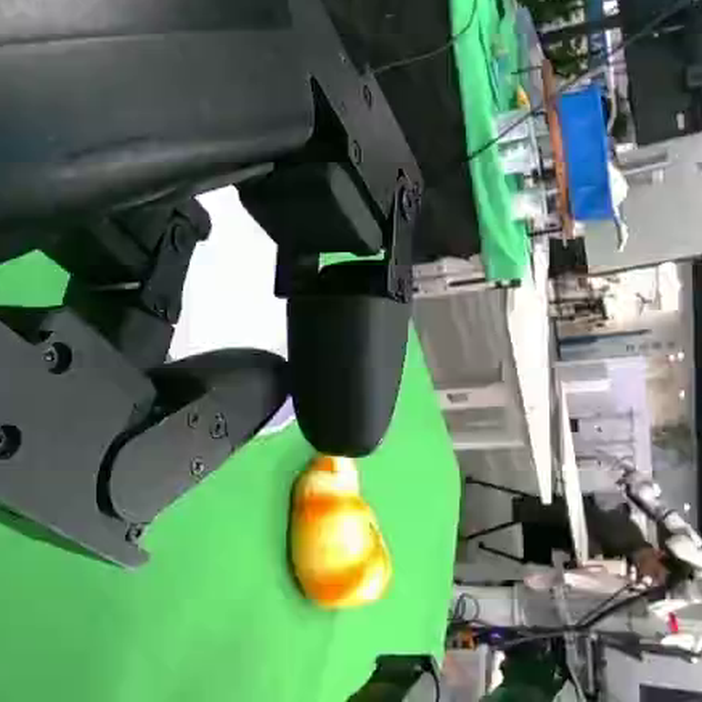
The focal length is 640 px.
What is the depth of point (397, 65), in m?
0.961
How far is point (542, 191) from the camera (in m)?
1.163
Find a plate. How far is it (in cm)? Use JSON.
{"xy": [225, 277], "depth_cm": 35.8}
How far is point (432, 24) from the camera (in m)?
0.959
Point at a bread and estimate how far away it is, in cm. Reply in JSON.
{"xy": [339, 534], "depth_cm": 38.5}
